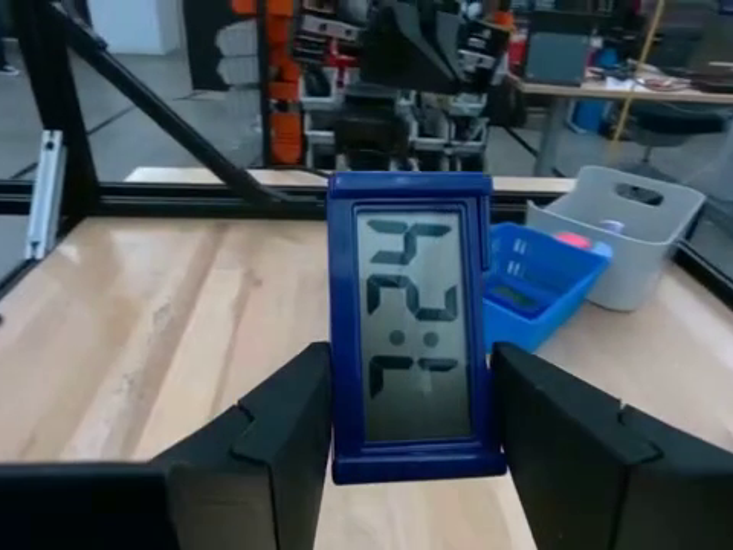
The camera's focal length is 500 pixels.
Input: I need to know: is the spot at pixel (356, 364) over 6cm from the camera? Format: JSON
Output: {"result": true}
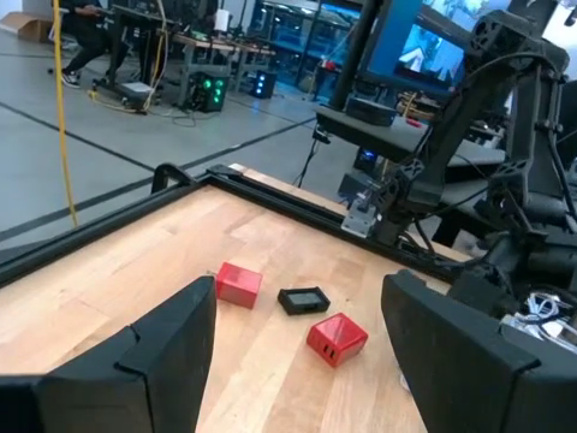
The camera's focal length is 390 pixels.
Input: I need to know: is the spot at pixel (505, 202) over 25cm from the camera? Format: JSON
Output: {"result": true}
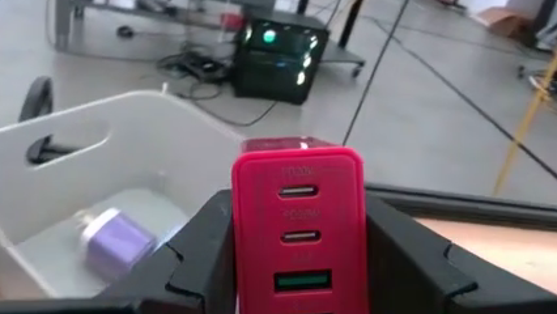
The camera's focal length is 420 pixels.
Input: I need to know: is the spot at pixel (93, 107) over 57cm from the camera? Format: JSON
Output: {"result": false}
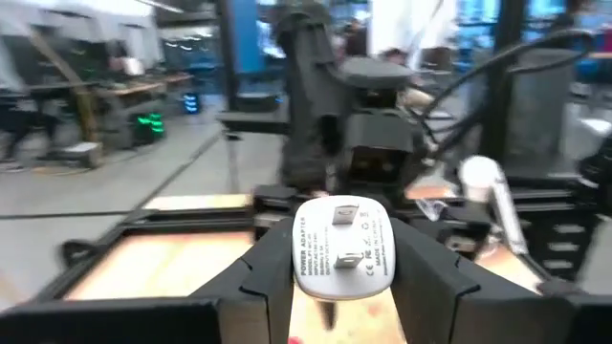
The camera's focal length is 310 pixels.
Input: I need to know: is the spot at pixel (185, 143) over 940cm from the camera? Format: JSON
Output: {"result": false}
